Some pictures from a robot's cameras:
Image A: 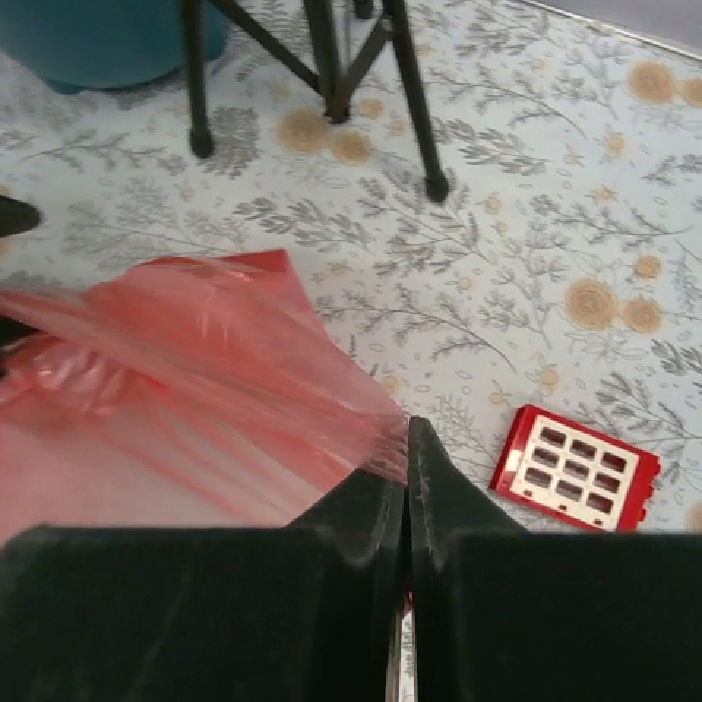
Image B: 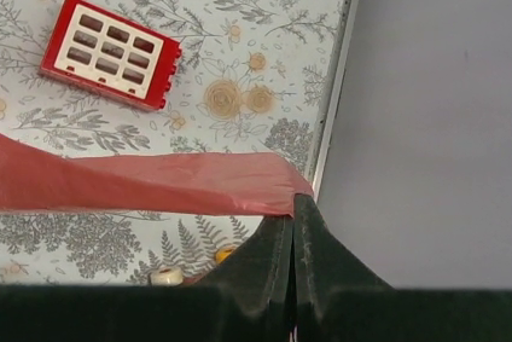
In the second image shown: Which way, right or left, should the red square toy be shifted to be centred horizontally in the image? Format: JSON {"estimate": "right"}
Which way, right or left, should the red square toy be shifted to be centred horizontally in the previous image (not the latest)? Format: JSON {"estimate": "left"}
